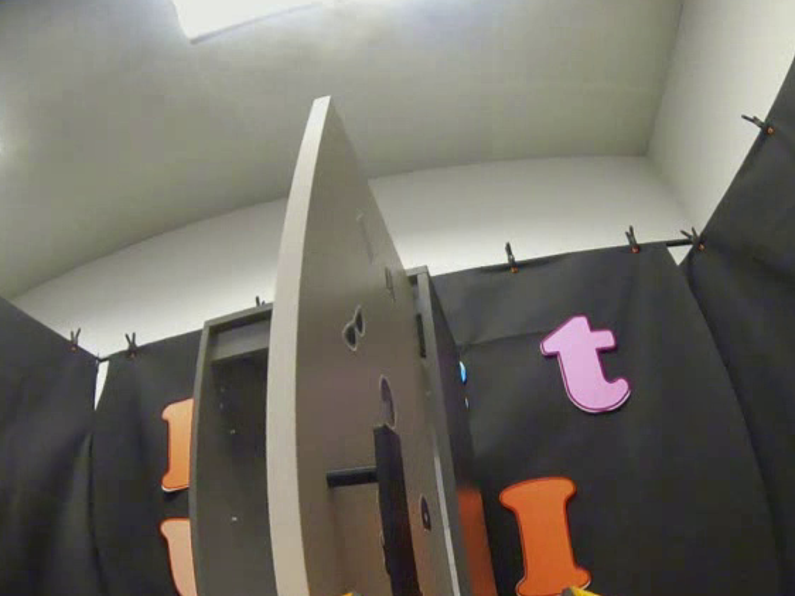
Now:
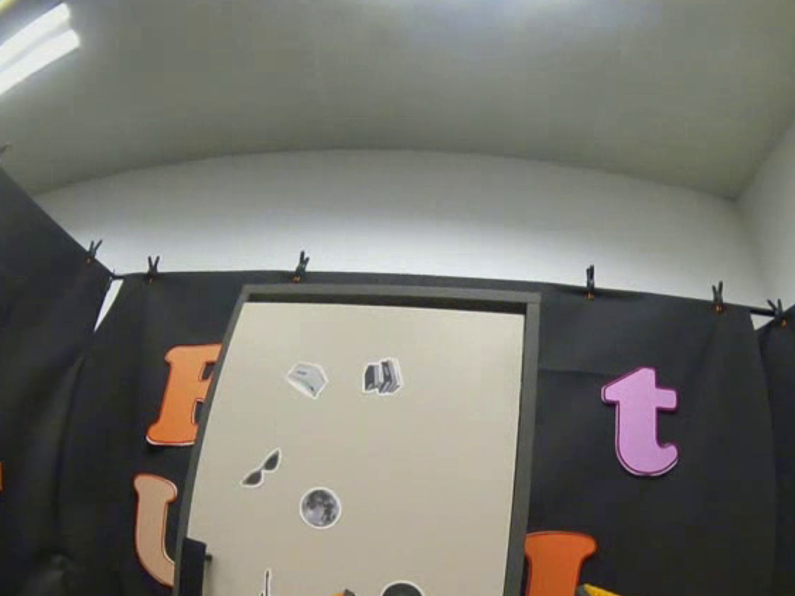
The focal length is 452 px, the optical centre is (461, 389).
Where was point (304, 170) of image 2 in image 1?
[252, 213]
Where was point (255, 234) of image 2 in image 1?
[217, 292]
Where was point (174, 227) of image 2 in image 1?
[144, 302]
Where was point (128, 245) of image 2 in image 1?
[106, 328]
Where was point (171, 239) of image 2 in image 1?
[144, 314]
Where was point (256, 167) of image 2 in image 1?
[207, 222]
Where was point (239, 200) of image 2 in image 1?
[199, 255]
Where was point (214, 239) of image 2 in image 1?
[185, 296]
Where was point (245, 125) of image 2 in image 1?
[184, 185]
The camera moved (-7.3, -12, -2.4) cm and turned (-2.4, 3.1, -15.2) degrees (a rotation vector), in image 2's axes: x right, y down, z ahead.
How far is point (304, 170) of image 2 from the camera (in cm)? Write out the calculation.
Same point in image 1: (252, 213)
Lens distortion: too large to triangulate
Depth ~ 168.7 cm
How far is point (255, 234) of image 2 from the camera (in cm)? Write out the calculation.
Same point in image 1: (217, 292)
Lens distortion: too large to triangulate
Depth ~ 152.3 cm
